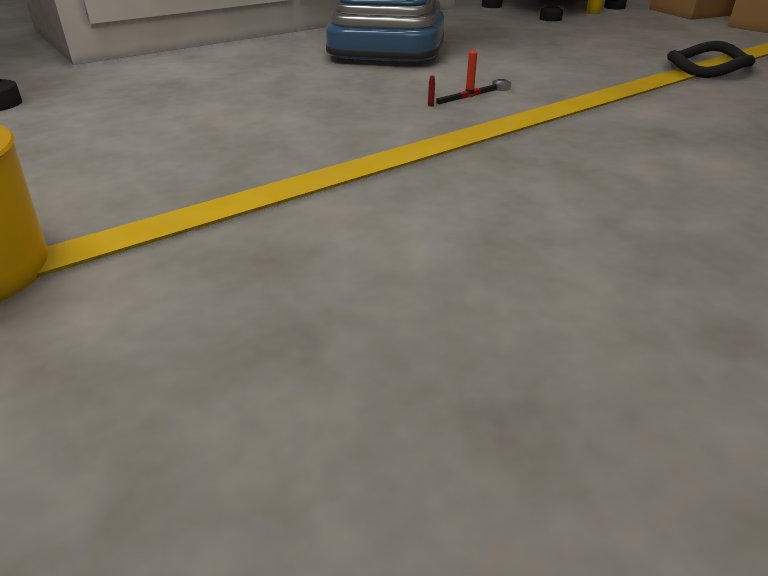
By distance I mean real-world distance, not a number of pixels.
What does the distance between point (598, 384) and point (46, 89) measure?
7.205 feet

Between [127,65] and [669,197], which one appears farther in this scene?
[127,65]

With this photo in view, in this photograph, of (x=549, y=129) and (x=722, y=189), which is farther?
(x=549, y=129)

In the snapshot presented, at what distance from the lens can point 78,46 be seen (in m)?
2.431

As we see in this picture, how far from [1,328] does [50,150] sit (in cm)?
85.9

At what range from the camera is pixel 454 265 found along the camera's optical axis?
1.221 metres

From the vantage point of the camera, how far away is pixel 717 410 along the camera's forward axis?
2.938 ft

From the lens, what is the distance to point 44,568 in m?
0.692

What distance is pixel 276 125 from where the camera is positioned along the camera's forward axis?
188.2 cm

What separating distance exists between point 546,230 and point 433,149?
501 millimetres

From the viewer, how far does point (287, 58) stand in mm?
2544

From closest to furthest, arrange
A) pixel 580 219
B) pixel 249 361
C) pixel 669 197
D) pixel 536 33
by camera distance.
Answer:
pixel 249 361 < pixel 580 219 < pixel 669 197 < pixel 536 33

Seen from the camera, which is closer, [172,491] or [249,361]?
[172,491]

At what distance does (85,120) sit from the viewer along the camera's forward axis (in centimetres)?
191.5

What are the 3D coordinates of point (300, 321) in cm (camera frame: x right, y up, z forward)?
(-15.1, -6.0, 106.9)

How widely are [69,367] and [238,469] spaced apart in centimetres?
37.5

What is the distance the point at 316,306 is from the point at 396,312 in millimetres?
150

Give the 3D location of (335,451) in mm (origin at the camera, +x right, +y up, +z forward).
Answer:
(-68, -229, 831)

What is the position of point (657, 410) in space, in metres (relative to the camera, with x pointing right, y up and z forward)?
(0.413, -0.185, 0.895)

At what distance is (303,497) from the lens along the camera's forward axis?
0.770m

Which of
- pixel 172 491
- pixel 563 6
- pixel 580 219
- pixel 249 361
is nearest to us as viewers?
pixel 172 491

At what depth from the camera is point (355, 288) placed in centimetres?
115.3

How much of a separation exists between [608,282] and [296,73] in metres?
1.656
